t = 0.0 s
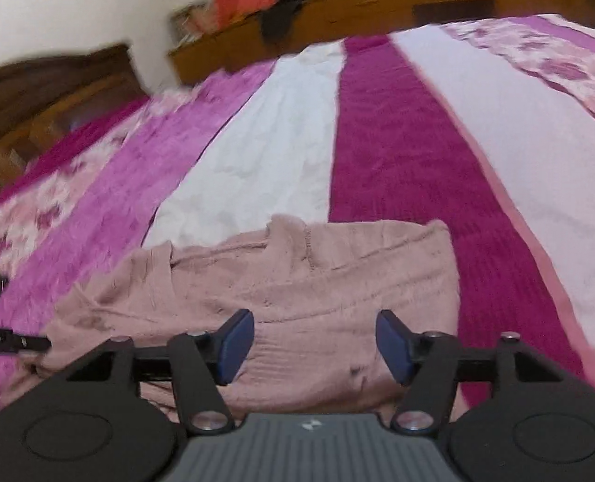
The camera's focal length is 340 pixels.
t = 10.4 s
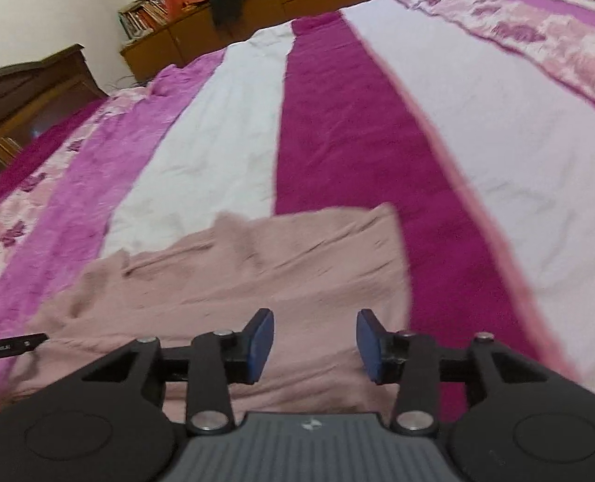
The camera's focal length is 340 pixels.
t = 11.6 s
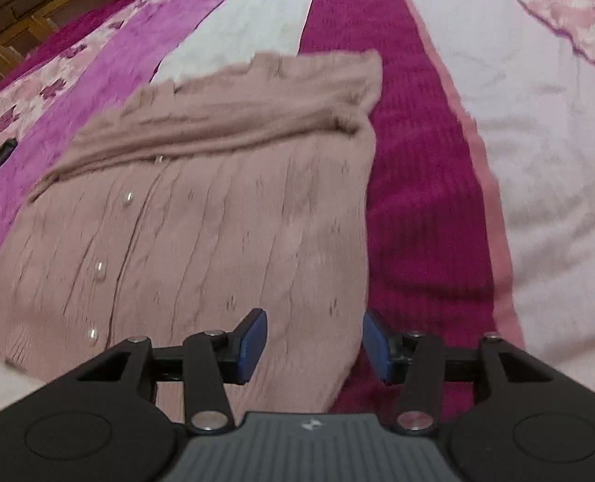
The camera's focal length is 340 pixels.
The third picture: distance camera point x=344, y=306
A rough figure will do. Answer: 20 centimeters.
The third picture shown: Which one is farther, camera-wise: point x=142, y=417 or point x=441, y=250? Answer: Point x=441, y=250.
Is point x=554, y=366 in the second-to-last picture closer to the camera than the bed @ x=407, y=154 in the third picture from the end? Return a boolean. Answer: True
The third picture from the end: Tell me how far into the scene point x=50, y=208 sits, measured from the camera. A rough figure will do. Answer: 75 centimeters.
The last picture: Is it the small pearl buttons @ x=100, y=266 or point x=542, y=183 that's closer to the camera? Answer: Point x=542, y=183.
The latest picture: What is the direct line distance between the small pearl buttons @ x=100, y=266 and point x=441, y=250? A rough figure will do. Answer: 27 centimeters.
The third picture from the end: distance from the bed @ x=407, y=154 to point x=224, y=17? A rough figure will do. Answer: 247 centimeters.
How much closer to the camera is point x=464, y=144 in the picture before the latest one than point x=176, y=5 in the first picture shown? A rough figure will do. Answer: 200 centimeters.
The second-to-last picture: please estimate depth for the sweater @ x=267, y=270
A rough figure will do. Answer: 29 centimeters.
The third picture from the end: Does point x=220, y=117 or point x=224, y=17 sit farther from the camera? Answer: Point x=224, y=17.
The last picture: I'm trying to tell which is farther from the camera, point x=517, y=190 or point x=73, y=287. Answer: Point x=73, y=287.
